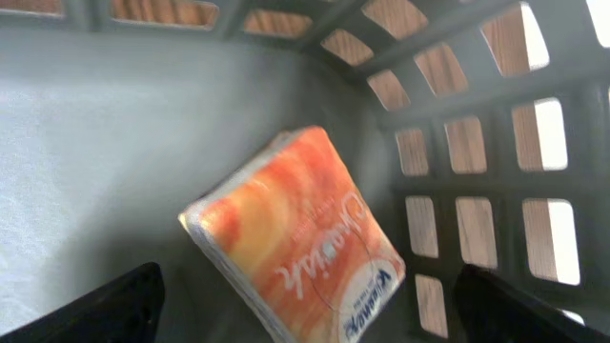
The approach depth from the fingertips to the grey plastic basket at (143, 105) is about 2.8 cm.
The straight-line distance between the gripper tips and the packet is 1.8 cm.
In the tool frame, the up-or-down offset from the tool line to the grey plastic basket is 4.8 cm up.
The lateral correction needed for the grey plastic basket is to the left.
